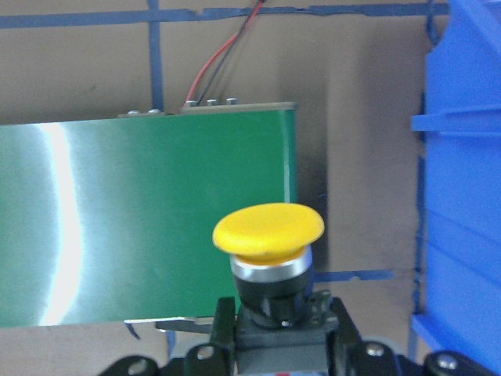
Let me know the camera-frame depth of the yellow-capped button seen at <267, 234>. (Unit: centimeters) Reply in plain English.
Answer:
The yellow-capped button seen at <267, 234> lies at roughly 14.1 centimeters from the camera.
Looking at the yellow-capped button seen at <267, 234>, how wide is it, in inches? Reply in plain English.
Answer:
The real width of the yellow-capped button seen at <267, 234> is roughly 1.8 inches.
